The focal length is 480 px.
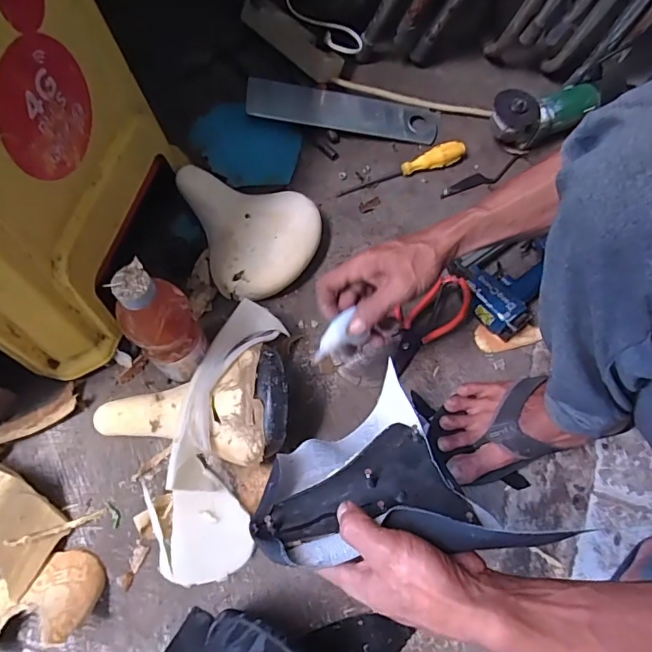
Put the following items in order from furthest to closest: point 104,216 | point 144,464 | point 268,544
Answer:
point 144,464 > point 104,216 > point 268,544

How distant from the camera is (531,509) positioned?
58.0cm

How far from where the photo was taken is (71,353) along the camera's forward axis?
57.4 cm

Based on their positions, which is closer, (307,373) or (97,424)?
(97,424)

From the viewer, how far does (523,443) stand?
558mm

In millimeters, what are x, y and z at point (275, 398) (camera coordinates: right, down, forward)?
(-54, 78, 513)

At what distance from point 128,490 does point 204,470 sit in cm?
9.7

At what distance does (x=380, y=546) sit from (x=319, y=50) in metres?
0.758

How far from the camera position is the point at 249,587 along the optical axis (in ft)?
1.732

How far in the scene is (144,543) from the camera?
1.749 feet

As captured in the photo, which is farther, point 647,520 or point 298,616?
point 647,520

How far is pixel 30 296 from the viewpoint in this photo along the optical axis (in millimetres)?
478

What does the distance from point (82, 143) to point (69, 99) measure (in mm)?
42

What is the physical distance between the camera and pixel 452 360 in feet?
2.130

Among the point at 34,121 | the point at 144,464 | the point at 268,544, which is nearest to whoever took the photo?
the point at 268,544

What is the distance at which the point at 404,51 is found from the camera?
82.4 cm

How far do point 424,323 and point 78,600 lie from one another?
0.511m

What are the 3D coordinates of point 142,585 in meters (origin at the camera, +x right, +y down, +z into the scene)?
(-0.200, 0.283, 0.520)

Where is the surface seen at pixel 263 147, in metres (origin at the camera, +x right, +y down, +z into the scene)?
(-0.096, -0.276, 0.736)

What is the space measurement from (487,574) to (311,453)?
0.195m

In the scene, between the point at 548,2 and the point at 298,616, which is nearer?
the point at 298,616

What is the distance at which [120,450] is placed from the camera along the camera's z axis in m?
0.575

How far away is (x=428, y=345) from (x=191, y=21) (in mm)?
683
